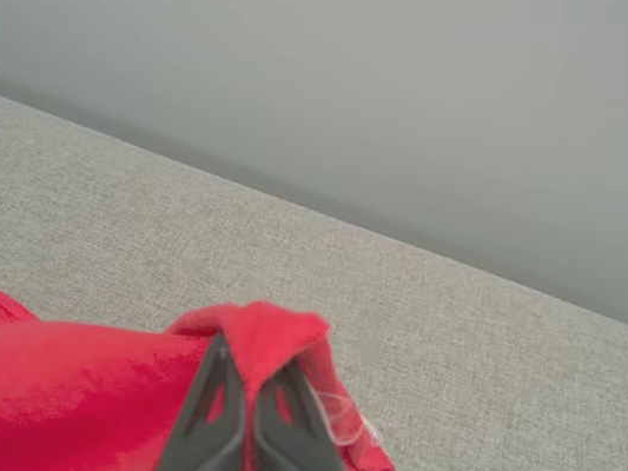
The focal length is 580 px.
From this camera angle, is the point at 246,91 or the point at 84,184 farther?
the point at 246,91

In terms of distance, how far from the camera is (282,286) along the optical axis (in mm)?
312

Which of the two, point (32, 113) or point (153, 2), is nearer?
point (32, 113)

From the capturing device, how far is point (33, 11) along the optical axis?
1.784 feet

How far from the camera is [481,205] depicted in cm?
52.3

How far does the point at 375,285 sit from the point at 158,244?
0.123m

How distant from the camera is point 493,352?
31.8cm

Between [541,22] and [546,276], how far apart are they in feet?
0.763

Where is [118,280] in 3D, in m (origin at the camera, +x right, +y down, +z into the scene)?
(-0.100, 0.023, 0.287)

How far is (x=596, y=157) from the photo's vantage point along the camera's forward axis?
1.513ft

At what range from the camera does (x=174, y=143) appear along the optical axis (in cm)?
59.5

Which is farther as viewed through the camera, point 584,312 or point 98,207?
point 584,312

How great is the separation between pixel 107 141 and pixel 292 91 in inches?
7.35

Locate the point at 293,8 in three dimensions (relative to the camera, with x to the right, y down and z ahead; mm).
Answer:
(-17, -169, 455)

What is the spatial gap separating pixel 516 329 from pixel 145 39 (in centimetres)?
39.4

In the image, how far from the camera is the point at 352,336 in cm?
30.0

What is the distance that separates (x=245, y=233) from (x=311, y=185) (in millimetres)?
237

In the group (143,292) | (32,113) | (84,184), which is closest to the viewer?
(143,292)

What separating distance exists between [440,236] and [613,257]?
13.8cm

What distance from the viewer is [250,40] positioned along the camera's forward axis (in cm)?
48.7

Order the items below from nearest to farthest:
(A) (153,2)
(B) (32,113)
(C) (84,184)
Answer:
(C) (84,184) < (B) (32,113) < (A) (153,2)

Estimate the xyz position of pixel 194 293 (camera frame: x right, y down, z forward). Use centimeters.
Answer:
(-6.1, 3.0, 29.4)

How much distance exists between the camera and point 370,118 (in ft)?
1.637
